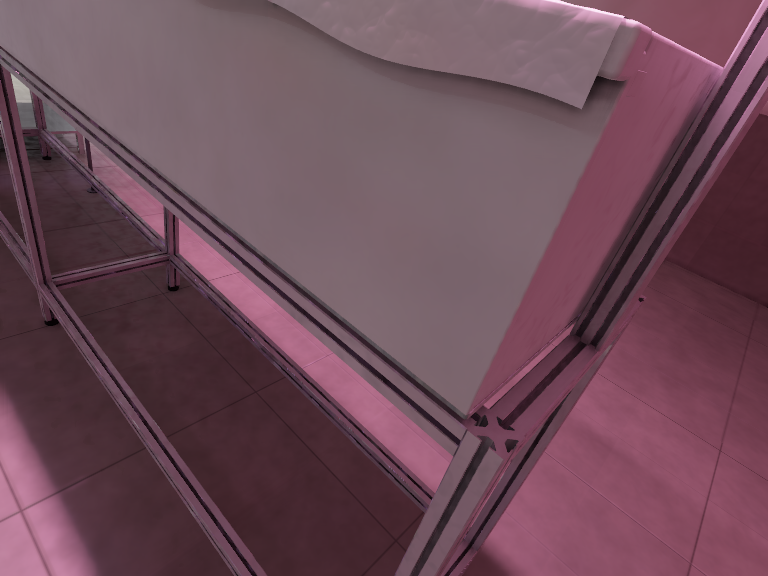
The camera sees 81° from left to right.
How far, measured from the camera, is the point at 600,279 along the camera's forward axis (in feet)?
1.84

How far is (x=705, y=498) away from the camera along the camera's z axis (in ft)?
5.30

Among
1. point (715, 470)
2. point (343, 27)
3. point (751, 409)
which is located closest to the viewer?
point (343, 27)

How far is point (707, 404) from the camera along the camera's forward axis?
82.35 inches

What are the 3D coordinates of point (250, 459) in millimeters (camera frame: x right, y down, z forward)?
(-396, 509, 1337)

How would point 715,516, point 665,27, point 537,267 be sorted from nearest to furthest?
point 537,267
point 715,516
point 665,27

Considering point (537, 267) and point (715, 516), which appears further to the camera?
point (715, 516)

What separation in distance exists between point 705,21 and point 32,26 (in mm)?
3813

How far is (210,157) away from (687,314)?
3.14m

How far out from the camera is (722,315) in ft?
9.68

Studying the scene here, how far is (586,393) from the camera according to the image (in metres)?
1.96

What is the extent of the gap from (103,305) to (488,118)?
1838mm

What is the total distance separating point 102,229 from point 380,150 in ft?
7.32

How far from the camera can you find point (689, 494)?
5.293ft

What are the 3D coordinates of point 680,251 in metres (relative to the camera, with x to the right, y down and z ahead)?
(2.301, -0.283, 3.498)

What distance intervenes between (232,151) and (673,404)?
7.296 ft

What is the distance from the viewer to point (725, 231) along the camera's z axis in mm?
3277

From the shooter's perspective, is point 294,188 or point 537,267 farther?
point 294,188

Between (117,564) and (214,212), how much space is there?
95.4 centimetres

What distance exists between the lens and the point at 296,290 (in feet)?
1.68

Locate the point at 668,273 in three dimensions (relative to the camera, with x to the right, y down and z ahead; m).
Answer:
(2.115, -0.108, 3.350)

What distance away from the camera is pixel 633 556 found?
4.461 feet

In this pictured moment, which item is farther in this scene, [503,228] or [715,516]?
[715,516]
